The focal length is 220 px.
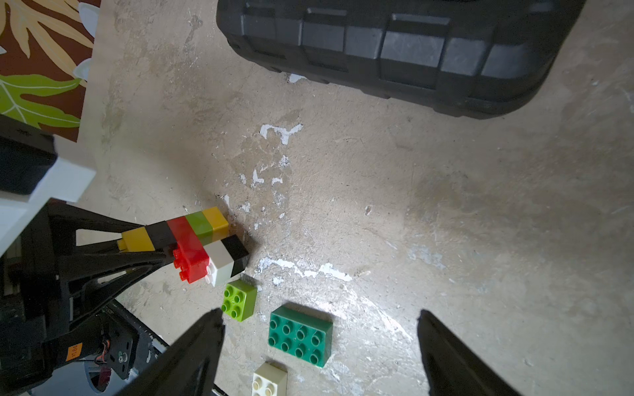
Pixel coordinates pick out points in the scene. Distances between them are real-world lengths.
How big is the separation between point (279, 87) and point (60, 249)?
258 millimetres

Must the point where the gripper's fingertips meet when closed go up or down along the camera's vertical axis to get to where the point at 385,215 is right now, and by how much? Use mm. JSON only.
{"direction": "up", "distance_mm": 34}

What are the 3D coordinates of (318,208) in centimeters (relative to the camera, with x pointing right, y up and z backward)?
(0.4, -1.2, -24.0)

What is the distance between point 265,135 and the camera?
276 mm

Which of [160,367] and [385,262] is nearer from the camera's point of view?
[160,367]

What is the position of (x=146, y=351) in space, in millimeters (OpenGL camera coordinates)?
(-266, -228, -350)

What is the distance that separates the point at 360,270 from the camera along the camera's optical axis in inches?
8.54

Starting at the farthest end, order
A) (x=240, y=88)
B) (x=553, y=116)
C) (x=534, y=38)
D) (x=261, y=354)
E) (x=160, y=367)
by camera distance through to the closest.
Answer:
1. (x=240, y=88)
2. (x=261, y=354)
3. (x=553, y=116)
4. (x=534, y=38)
5. (x=160, y=367)

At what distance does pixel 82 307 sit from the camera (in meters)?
0.18

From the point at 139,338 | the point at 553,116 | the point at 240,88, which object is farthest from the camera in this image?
the point at 139,338

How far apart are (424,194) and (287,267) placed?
0.16 m

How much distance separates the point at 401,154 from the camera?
0.21 meters

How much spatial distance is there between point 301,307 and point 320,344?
0.04 m

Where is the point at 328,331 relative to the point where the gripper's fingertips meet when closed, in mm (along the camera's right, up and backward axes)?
(12, -70, -120)

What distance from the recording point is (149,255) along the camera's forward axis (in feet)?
0.70

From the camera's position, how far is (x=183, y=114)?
1.140 ft

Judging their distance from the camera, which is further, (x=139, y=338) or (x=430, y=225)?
(x=139, y=338)

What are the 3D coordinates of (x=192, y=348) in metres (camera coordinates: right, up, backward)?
(-0.041, -0.048, -0.075)

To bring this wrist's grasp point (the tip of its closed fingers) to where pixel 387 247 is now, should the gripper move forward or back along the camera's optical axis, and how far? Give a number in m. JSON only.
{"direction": "forward", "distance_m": 0.113}

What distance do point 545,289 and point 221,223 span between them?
0.998 ft

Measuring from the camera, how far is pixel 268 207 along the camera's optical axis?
0.27 meters

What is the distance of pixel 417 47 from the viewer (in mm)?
137

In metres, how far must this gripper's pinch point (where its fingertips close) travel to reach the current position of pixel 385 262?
0.13

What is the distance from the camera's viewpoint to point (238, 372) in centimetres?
27.4

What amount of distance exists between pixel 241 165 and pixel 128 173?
27.1 centimetres

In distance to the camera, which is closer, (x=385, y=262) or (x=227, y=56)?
(x=385, y=262)

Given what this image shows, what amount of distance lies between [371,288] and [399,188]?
0.300ft
